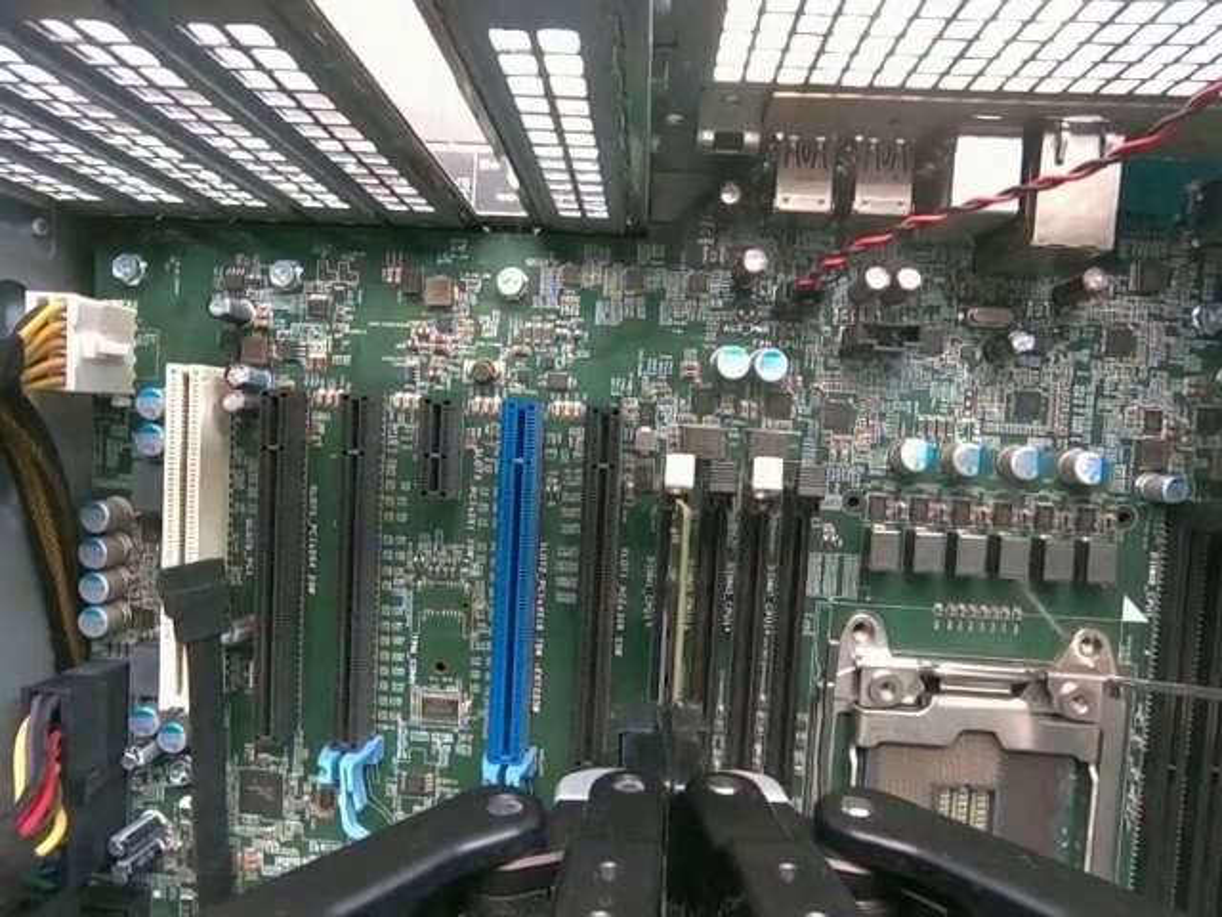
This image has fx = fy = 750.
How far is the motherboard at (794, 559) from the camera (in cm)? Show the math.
Real size ~ 26.5 cm
Opposite edges: (131, 568), (1166, 554)
Size in the image = sqrt((1166 - 131)**2 + (568 - 554)**2) = 1035 px
Distance = focal length * real size / size in the image = 750 * 26.5 / 1035 = 19.2 cm
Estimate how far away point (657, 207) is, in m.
0.186
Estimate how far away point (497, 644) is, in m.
0.186
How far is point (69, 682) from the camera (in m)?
0.182
